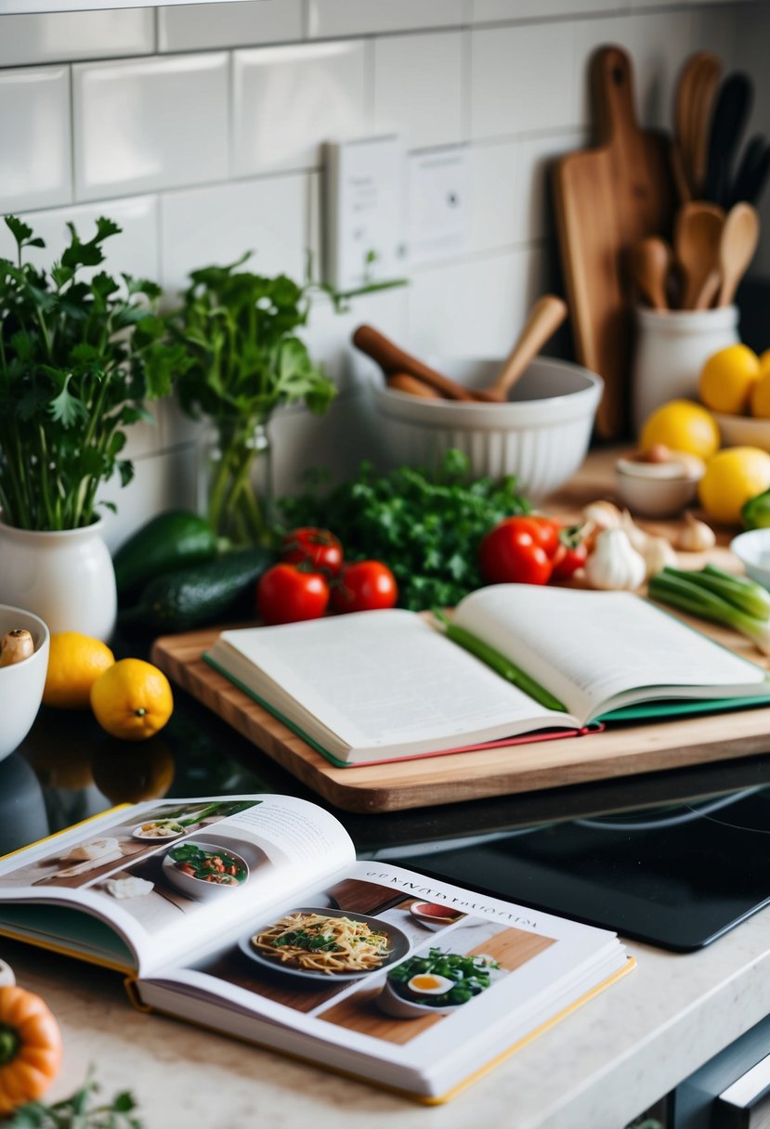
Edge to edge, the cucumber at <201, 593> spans 0.05 m.
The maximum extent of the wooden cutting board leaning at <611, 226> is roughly 0.42 m.
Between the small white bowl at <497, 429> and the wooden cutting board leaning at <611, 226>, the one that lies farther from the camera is the wooden cutting board leaning.
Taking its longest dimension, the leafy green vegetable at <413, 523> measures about 0.23 m.
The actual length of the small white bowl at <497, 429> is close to 0.20 m.
